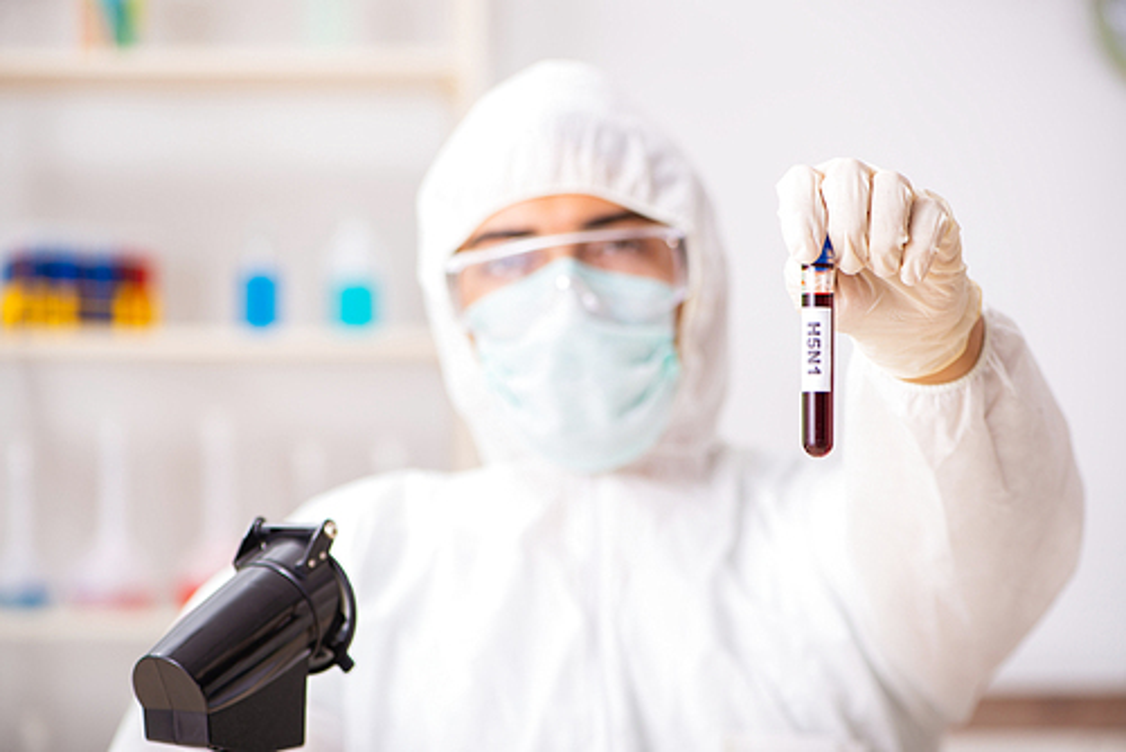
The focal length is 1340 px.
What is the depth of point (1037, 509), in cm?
73.6
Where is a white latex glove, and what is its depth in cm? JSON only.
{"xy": [883, 262], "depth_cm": 63.2}
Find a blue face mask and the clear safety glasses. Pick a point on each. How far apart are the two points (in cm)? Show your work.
Blue face mask: at (579, 363), depth: about 90.3 cm
Clear safety glasses: at (582, 248), depth: about 92.2 cm
Gap across the image: about 7.9 cm
Depth gap = 92.2 - 90.3 = 1.9 cm
Distance = sqrt(gap across the image^2 + depth gap^2) = sqrt(7.9^2 + 1.9^2) = 8.1 cm
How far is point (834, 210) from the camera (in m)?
0.627
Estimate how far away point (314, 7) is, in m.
1.351
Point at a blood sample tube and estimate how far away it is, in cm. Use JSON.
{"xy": [818, 354], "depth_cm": 59.9}
